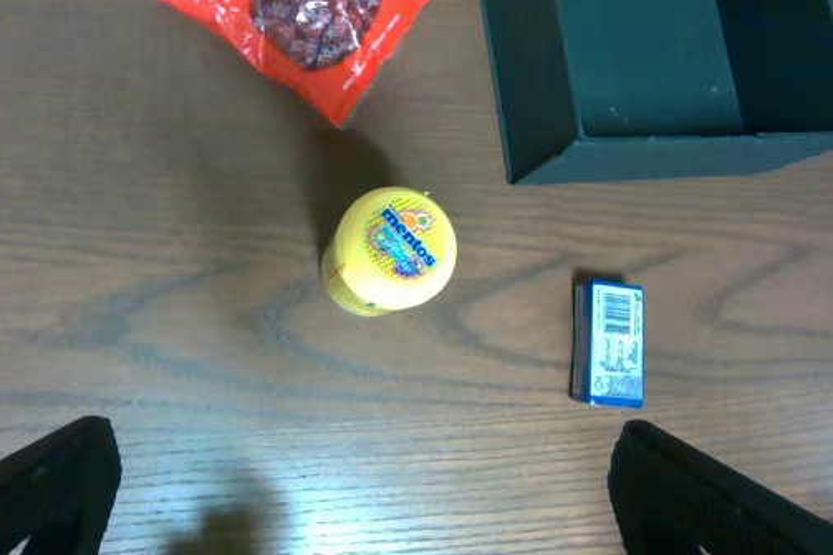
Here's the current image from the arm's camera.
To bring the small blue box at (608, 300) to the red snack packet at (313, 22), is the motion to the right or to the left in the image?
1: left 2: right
1
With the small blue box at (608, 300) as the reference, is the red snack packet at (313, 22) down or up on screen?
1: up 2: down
1
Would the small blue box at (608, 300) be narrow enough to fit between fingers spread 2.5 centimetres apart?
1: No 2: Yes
1
